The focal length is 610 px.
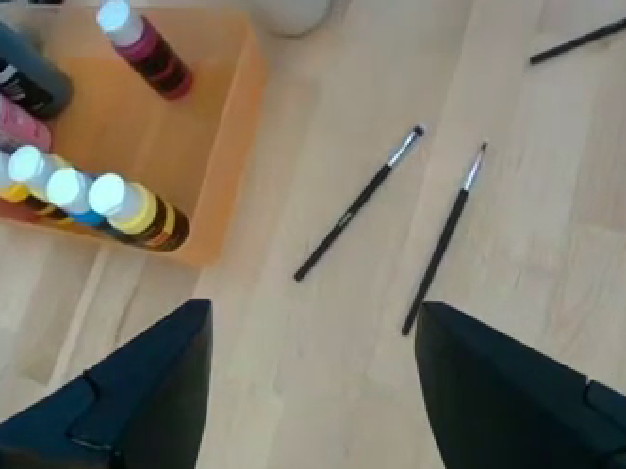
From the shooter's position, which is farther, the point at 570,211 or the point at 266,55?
the point at 266,55

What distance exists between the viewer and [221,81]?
1.617ft

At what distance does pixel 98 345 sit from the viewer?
46.0 centimetres

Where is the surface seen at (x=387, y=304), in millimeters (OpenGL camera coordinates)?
(49, -46, -416)

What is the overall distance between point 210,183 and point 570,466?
0.359 metres

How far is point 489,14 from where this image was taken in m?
0.454

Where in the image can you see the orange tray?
(212, 140)

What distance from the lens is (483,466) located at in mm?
84

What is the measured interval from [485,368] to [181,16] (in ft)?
1.384

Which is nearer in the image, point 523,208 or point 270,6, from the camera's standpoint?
point 523,208

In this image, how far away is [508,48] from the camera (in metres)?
0.443

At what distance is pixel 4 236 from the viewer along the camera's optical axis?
510mm

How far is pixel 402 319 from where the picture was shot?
411mm

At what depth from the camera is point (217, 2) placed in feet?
1.699

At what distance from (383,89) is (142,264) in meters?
0.228

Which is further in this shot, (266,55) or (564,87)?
(266,55)

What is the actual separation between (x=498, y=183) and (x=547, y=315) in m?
0.091

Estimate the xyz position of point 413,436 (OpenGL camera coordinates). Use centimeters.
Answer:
(6.2, -12.6, -39.1)
